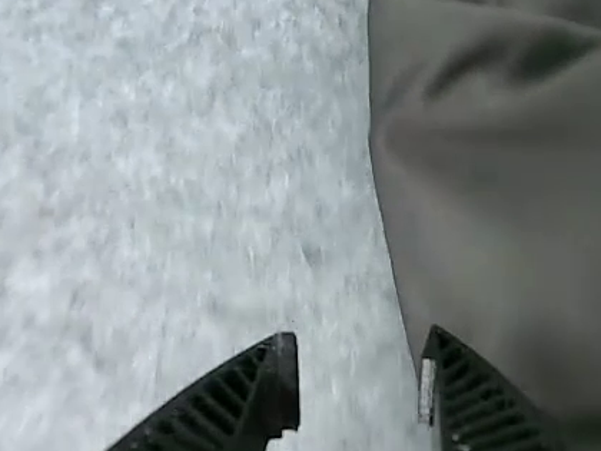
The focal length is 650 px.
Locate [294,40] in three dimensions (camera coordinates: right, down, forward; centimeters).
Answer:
(-0.2, -5.6, 20.0)

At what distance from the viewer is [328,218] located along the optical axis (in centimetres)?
20.5

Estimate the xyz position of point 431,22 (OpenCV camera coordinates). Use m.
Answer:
(0.038, -0.059, 0.190)

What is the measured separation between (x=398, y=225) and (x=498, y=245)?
30mm

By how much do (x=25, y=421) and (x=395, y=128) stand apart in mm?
153

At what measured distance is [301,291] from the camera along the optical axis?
0.209 meters

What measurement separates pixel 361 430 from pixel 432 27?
126 millimetres

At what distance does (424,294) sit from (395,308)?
0.015m

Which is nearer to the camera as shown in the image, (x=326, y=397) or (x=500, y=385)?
(x=500, y=385)

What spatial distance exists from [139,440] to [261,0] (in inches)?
5.60

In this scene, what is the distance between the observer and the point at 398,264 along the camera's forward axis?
7.77 inches

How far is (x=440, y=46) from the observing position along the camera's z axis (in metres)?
0.186

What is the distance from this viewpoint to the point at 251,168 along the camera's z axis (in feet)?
0.671

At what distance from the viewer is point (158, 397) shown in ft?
0.702

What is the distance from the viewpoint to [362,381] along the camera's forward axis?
209mm

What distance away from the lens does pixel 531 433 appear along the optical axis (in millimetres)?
97

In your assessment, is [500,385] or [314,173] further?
[314,173]

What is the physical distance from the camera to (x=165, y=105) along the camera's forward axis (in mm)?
203

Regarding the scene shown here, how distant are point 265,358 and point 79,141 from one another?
0.116 metres

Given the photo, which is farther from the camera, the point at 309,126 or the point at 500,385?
the point at 309,126

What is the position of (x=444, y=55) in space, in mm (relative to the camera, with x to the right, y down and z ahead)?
(41, -48, 185)
